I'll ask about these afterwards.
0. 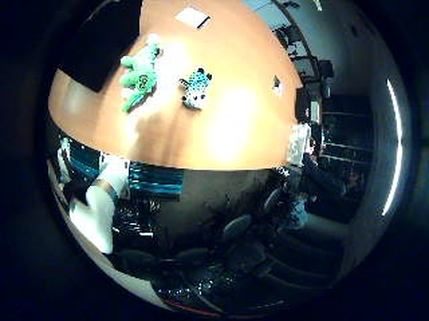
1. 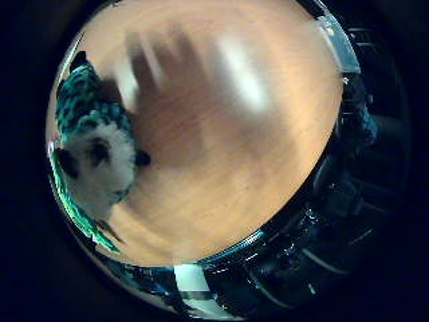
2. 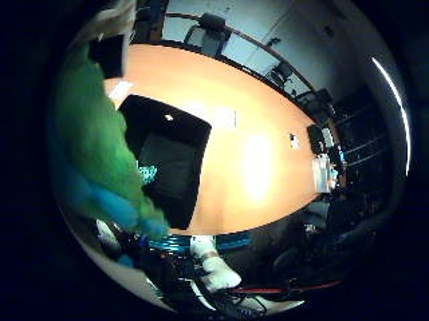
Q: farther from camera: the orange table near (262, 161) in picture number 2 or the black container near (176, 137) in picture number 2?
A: The orange table.
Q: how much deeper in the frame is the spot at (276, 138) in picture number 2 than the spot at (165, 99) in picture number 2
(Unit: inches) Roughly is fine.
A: Around 12 in.
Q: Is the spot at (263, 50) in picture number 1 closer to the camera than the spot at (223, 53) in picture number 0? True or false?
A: True.
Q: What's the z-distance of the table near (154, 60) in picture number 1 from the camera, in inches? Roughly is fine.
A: Around 3 in.
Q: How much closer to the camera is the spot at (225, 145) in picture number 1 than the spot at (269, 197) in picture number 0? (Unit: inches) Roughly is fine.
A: 55 in.
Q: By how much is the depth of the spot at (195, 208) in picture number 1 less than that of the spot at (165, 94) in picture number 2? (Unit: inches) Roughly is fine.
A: 17 in.
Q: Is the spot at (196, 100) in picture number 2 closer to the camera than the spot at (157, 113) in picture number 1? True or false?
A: False.
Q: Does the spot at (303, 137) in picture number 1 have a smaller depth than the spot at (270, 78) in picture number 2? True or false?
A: True.
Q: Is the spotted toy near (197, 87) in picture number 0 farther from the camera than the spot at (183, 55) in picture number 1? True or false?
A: True.
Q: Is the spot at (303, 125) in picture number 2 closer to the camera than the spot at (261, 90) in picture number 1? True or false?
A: False.
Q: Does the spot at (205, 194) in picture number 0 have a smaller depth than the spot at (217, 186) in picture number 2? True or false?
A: False.
